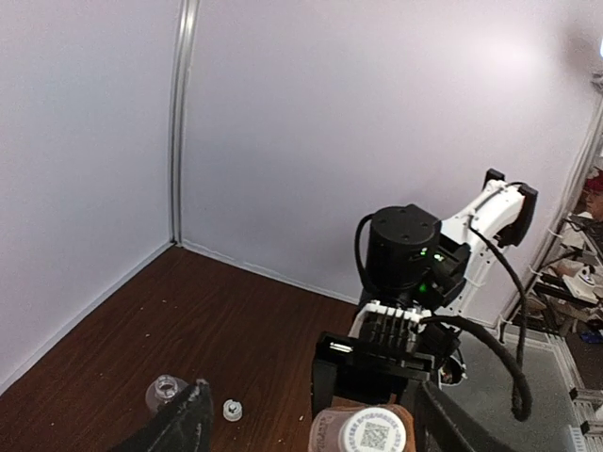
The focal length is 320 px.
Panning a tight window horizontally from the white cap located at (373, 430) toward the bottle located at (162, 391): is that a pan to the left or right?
left

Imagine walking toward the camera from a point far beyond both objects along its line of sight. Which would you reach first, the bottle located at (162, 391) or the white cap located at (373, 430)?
the bottle

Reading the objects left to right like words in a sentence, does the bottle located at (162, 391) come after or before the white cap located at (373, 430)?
before

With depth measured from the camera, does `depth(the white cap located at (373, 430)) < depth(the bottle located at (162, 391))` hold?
yes

